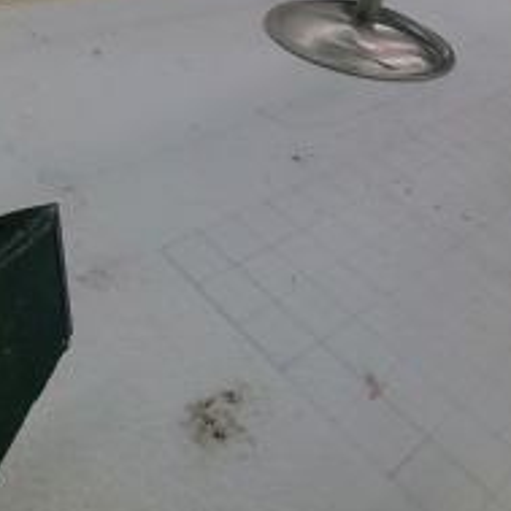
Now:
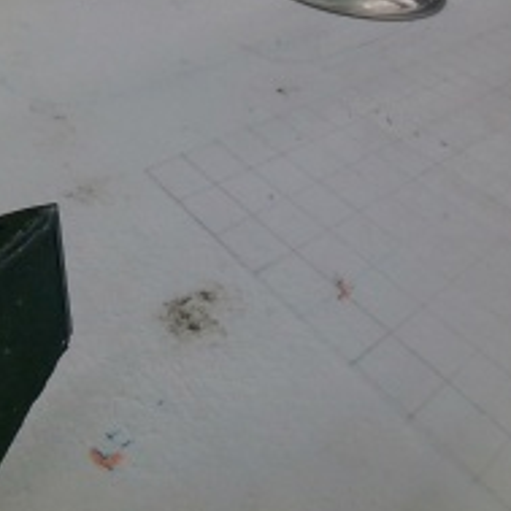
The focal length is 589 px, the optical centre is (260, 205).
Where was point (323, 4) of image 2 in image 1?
[332, 63]
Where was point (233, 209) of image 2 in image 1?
[255, 294]
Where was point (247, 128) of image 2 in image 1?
[264, 200]
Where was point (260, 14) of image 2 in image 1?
[271, 75]
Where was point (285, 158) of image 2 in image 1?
[305, 234]
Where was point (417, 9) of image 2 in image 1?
[428, 69]
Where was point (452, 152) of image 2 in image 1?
[475, 226]
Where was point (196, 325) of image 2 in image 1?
[221, 433]
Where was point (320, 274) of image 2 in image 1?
[349, 369]
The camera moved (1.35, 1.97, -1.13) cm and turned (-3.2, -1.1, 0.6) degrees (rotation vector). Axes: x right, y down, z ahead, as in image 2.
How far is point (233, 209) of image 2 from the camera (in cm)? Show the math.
Same point in image 1: (255, 294)
Lens distortion: small
Without the rotation = (255, 294) rotated by (3.2, 1.1, -0.6) degrees = (267, 261)
Disparity in y = 261 − 209 = 52 px
Pixels from centre = 261 − 205 = 56 px
Depth = (focal length × move down − pixels from centre × move ahead) / disparity = (589 × 1.97 − 56 × (-1.13)) / 52 = (1160.33 − (-63.28)) / 52 = 1223.61 / 52 = 23.5 cm
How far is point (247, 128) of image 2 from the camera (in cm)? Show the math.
Same point in image 1: (264, 200)
Lens distortion: small
Without the rotation = (264, 200) rotated by (3.2, 1.1, -0.6) degrees = (275, 167)
Disparity in y = 167 − 128 = 39 px
Pixels from centre = 167 − 205 = -38 px
Depth = (focal length × move down − pixels from centre × move ahead) / disparity = (589 × 1.97 − (-38) × (-1.13)) / 39 = (1160.33 − 42.94) / 39 = 1117.39 / 39 = 28.7 cm
